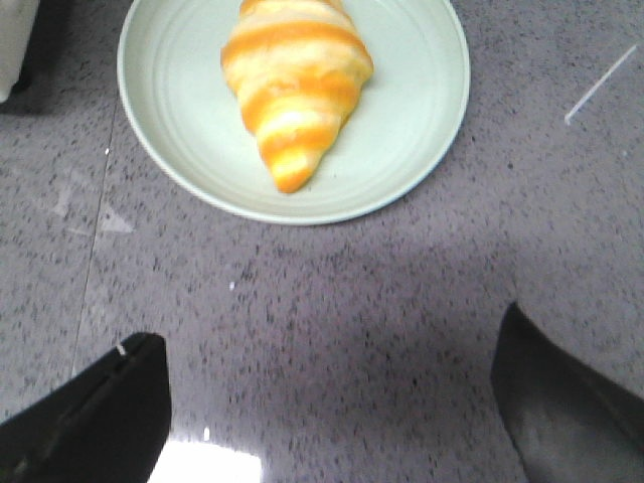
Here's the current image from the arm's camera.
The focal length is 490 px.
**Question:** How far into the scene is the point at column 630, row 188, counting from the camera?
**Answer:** 0.301 m

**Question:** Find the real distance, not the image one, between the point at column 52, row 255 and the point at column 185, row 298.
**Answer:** 0.075 m

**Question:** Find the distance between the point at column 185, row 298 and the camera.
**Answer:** 0.265 m

